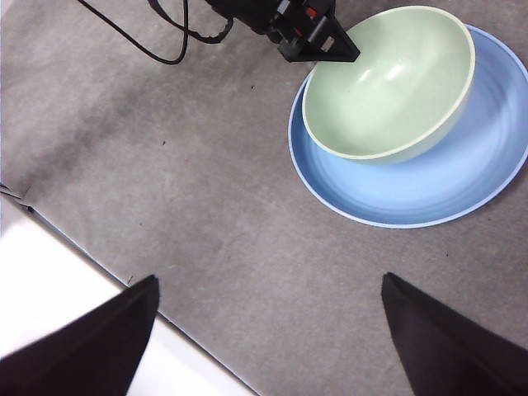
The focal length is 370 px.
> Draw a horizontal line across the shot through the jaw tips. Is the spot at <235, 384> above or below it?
Below.
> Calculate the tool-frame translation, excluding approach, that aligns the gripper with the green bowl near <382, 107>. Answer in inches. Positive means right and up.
[+4.0, +1.0]
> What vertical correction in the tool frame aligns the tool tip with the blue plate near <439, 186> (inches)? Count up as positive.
-1.3
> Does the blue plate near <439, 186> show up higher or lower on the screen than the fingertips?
Higher.
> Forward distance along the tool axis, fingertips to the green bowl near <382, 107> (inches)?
9.5
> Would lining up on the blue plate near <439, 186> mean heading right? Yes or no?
Yes.
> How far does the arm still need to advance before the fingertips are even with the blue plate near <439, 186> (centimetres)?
19.3
